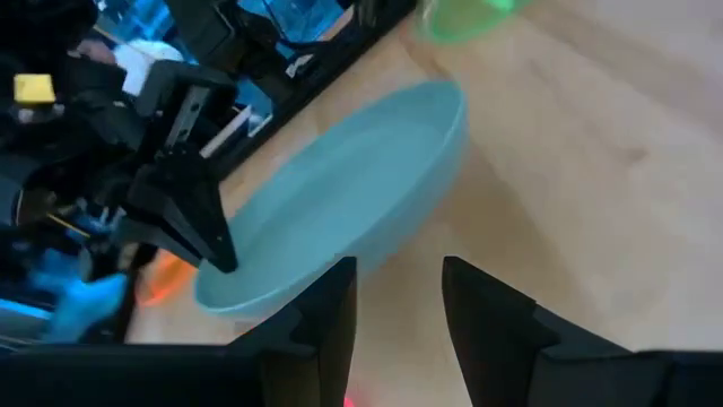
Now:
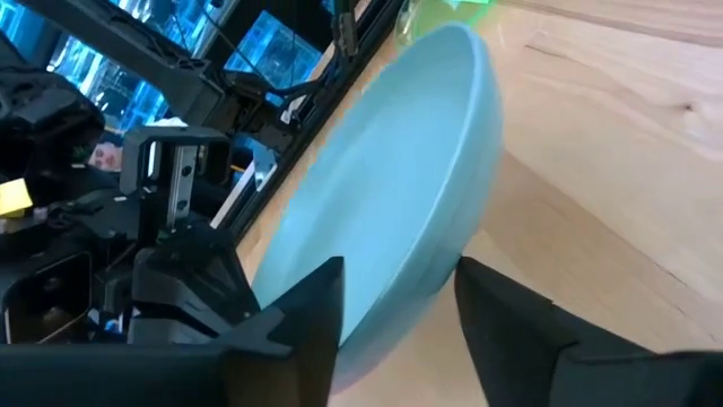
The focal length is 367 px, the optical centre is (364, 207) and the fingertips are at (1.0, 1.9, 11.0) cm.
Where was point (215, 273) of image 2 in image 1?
[198, 195]
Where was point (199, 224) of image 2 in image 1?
[192, 151]
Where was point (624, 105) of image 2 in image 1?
[591, 138]
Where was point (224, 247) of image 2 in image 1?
[210, 177]
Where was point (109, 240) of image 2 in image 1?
[112, 145]
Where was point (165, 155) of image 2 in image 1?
[178, 88]
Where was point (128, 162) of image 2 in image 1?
[150, 90]
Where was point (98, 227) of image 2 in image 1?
[103, 131]
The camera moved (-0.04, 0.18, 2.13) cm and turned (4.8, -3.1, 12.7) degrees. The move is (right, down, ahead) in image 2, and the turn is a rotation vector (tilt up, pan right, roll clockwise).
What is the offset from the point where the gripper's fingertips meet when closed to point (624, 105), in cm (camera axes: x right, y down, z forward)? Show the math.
Match in image 1: (591, 138)
Lens distortion: small
Corrected for the turn = (591, 138) rotated by (-4.8, 3.1, -12.7) degrees = (597, 116)
Disparity in x = 597 − 624 = -27 px
Pixels from centre = 597 − 364 = 233 px
Depth = (focal length × move right − pixels from centre × move ahead) ÷ disparity = (367 × (-0.04) − 233 × 2.13) ÷ (-27) = (-14.68 − 496.29) ÷ (-27) = -510.97 ÷ (-27) = 18.9 cm
Right of the camera = (x − centre x) × depth ÷ focal length = (624 − 364) × 18.9 ÷ 367 = 13.4 cm
Down from the camera = (y − centre y) × depth ÷ focal length = (105 − 207) × 18.9 ÷ 367 = -5.3 cm
From the fingertips = (right, down, depth) − fingertips = (13.4, -5.3, 18.9) − (1.0, 1.9, 11.0) = (12.4, -7.2, 7.9) cm
Between the fingers? no
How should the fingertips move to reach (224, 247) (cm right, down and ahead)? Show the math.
Match in image 1: (210, 177)
Lens distortion: small
Corrected for the turn = (210, 177) rotated by (-4.8, 3.1, -12.7) degrees = (233, 240)
Disparity in x = 233 − 224 = 9 px, too small to triangulate
Depth ≈ 21.9 cm
Right of the camera = (x − centre x) × depth ÷ focal length = (224 − 364) × 21.9 ÷ 367 = -8.4 cm
Down from the camera = (y − centre y) × depth ÷ focal length = (247 − 207) × 21.9 ÷ 367 = 2.4 cm
From the fingertips = (right, down, depth) − fingertips = (-8.4, 2.4, 21.9) − (1.0, 1.9, 11.0) = (-9.4, 0.5, 10.9) cm
Between the fingers? no
